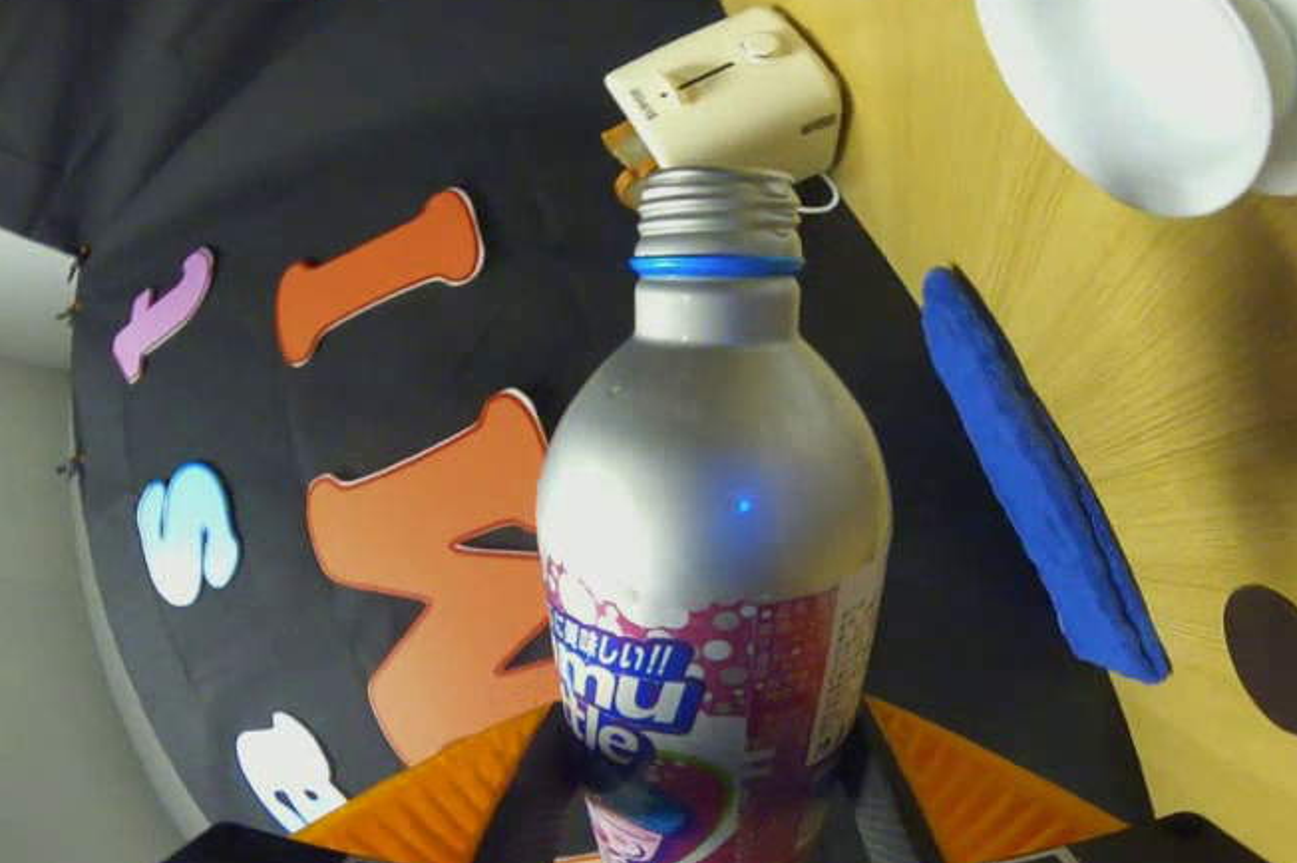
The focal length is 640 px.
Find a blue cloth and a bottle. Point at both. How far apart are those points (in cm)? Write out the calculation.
Blue cloth: at (1019, 428), depth ≈ 38.7 cm
Bottle: at (709, 484), depth ≈ 9.2 cm
Gap in the image plane ≈ 21.5 cm
Depth gap = 38.7 − 9.2 = 29.5 cm
Straight-line distance = √(gap in the image plane² + depth gap²) = √(21.5² + 29.5²) = 36.5 cm
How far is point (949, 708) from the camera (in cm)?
46.5
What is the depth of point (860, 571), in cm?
10.2
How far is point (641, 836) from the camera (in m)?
0.12
